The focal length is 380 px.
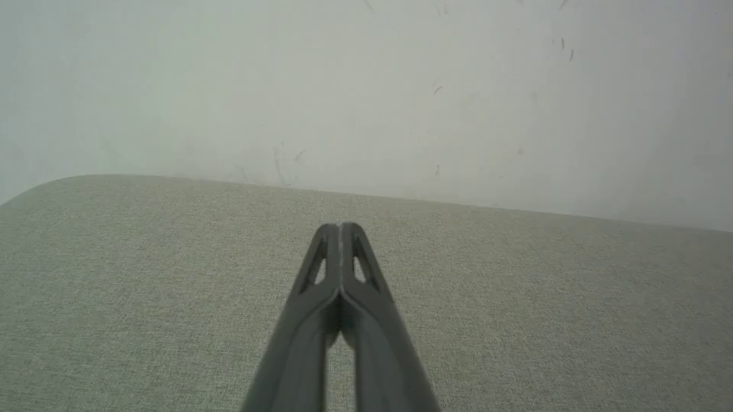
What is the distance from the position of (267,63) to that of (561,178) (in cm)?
51.5

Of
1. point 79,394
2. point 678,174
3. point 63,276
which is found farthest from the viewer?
point 678,174

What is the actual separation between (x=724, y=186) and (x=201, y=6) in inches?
35.51

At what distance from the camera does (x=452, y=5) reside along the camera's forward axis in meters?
0.52

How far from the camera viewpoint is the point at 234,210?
41.4 centimetres

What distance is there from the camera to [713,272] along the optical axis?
0.42 meters

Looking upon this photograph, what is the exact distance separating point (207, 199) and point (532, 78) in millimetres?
491

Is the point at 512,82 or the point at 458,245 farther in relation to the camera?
the point at 512,82

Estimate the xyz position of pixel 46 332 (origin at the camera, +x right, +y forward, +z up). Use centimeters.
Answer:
(-22.2, 24.6, -8.8)

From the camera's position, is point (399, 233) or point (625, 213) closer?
point (399, 233)

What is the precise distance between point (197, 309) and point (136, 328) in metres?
0.04

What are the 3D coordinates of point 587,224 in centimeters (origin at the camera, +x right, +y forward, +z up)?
(28.4, 48.9, -2.4)

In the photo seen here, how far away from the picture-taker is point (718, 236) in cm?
51.9

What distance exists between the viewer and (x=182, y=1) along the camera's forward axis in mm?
513

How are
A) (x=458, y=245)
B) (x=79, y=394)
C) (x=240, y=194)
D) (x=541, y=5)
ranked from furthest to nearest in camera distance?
(x=541, y=5) → (x=240, y=194) → (x=458, y=245) → (x=79, y=394)

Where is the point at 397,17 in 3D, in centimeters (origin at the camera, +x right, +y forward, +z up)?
(4.3, 52.7, 26.5)

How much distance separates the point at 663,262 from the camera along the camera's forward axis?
1.381ft

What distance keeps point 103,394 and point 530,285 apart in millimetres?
336

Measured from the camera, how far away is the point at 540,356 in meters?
0.27

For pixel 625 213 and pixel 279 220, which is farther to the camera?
pixel 625 213

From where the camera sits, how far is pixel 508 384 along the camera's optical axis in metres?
0.25

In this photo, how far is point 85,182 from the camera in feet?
1.53

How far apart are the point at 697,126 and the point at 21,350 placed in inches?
34.40
